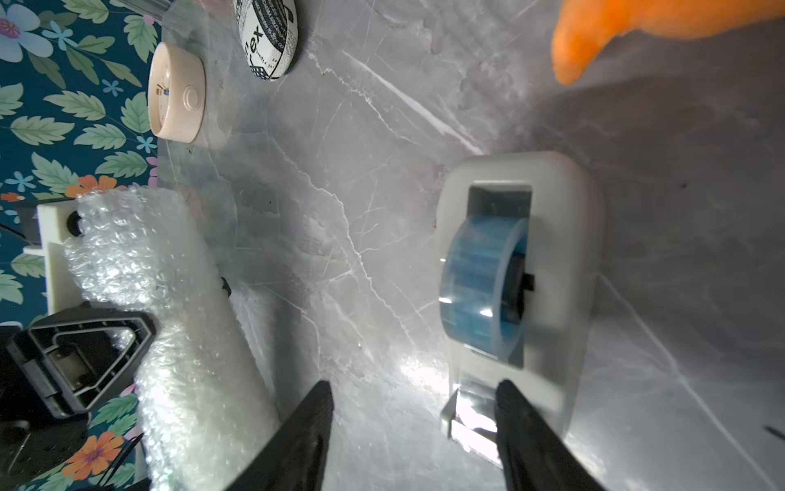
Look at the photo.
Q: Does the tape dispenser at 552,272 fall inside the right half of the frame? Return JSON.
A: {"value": "yes"}
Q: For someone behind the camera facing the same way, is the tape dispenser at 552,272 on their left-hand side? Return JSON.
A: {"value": "no"}
